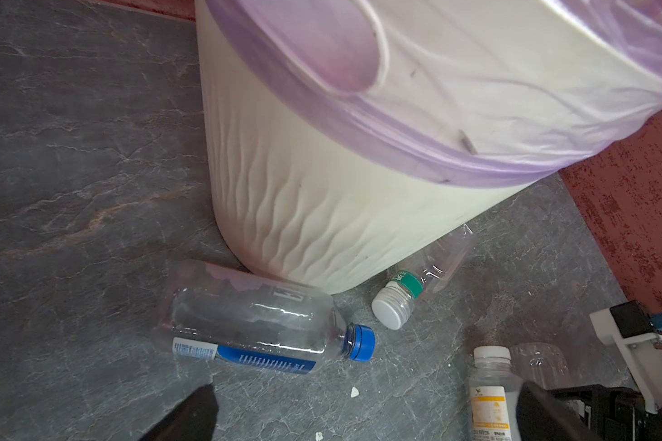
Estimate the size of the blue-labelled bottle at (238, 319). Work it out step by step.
Real size ≈ 17.9 cm
Edges: (160, 300), (373, 352)
Size in pixels = sqrt((373 - 160)^2 + (352 - 300)^2) = 219 px
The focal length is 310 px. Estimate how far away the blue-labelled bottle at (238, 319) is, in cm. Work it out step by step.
Distance = focal length * real size / size in pixels = 310 * 17.9 / 219 = 25.3 cm
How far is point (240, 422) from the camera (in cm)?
25.7
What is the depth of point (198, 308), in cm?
22.4
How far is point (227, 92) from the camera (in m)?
0.150
